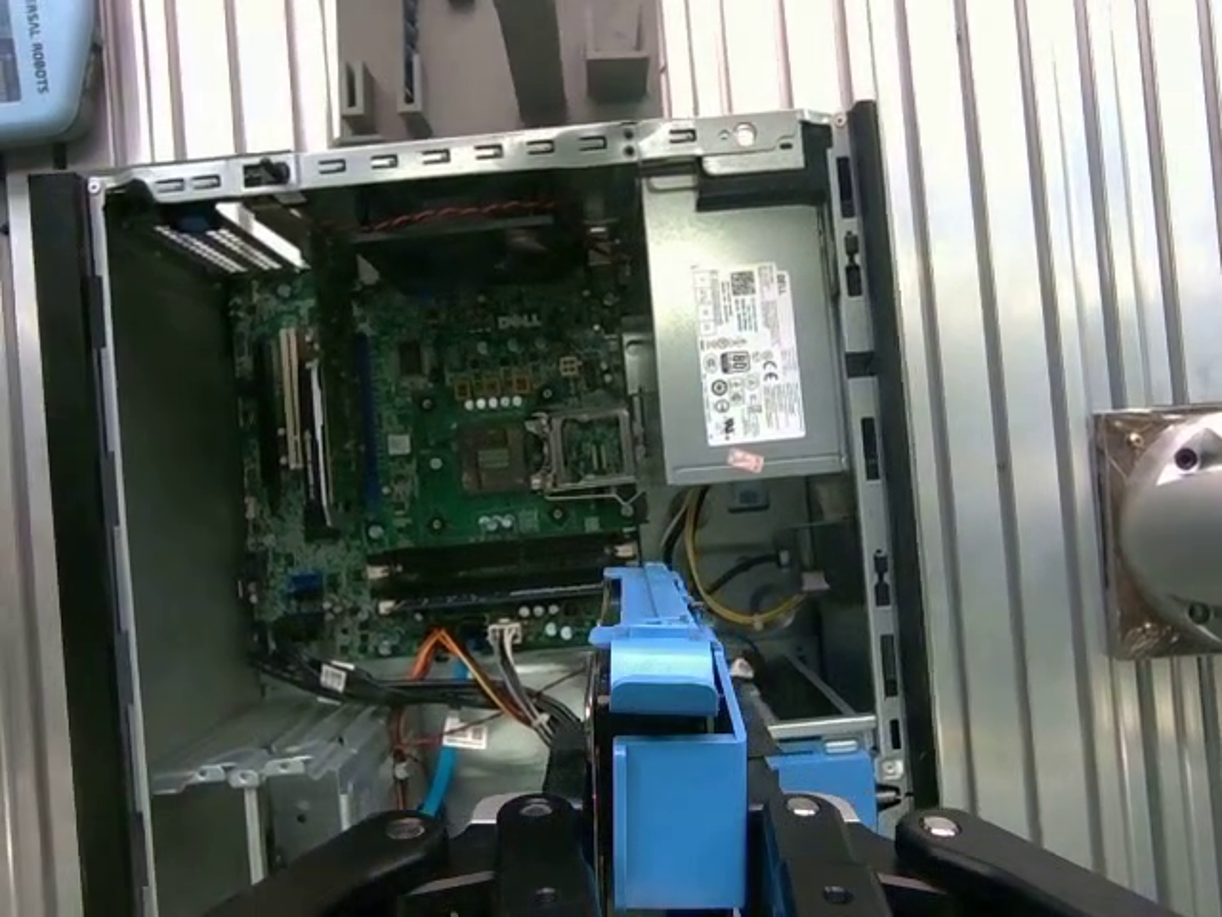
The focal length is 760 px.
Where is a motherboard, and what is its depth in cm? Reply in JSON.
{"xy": [480, 440], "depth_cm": 46.8}
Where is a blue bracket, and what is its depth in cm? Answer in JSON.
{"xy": [669, 755], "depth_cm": 12.2}
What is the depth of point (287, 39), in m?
0.495
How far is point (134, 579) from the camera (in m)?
0.322
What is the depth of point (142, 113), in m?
0.494
